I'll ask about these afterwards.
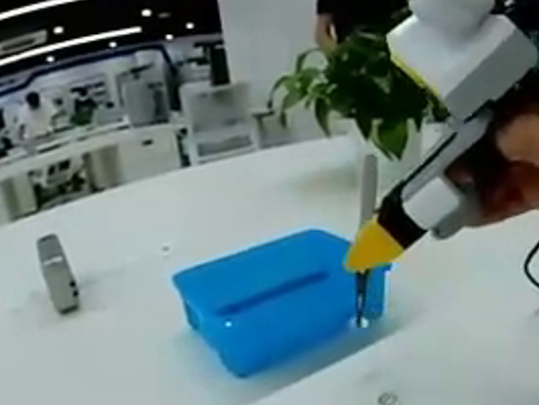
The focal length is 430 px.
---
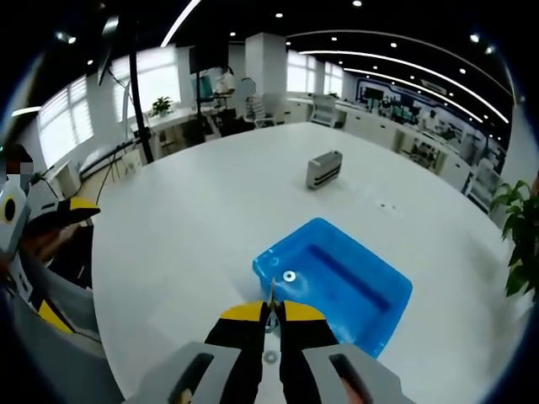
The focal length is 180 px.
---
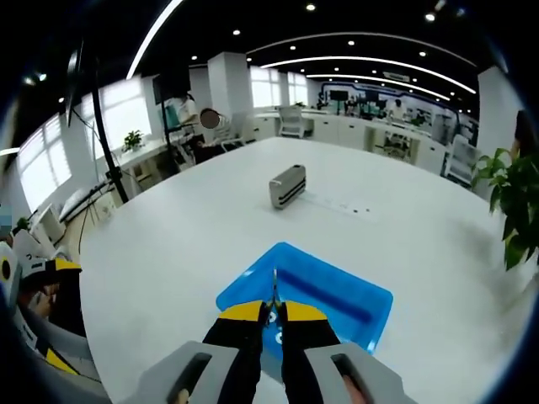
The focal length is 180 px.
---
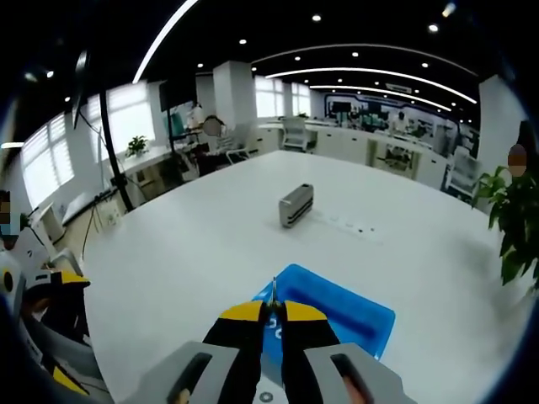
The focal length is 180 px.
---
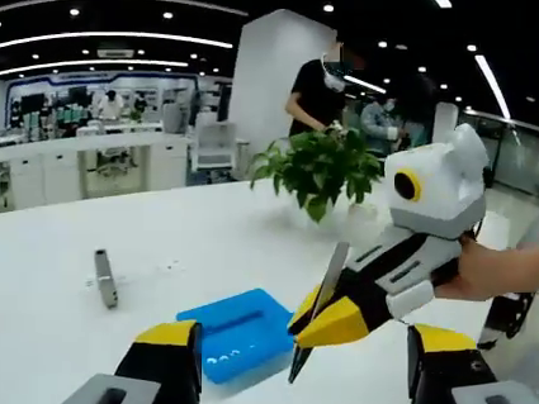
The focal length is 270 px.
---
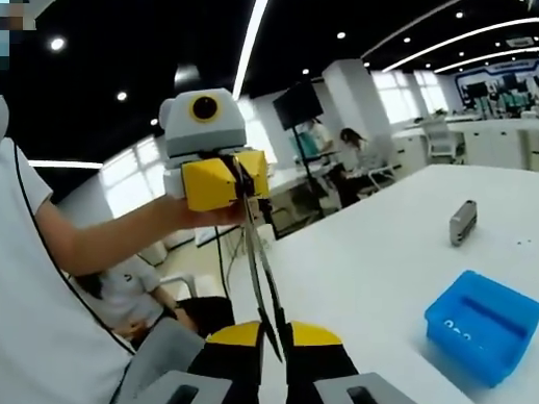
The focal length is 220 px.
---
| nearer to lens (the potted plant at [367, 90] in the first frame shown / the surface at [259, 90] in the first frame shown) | potted plant at [367, 90] in the first frame shown |
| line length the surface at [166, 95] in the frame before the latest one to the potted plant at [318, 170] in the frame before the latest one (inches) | 210 |
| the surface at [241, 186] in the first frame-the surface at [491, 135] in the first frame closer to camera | surface at [491, 135] in the first frame |
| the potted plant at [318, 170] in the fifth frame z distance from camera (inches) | 27 |
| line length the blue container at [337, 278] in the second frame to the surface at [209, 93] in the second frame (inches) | 69 |
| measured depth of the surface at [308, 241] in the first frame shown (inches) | 18 |
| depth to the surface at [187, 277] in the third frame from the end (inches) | 11 |
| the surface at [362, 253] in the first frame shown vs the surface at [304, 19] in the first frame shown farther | surface at [304, 19] in the first frame shown |
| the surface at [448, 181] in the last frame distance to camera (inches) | 26 |
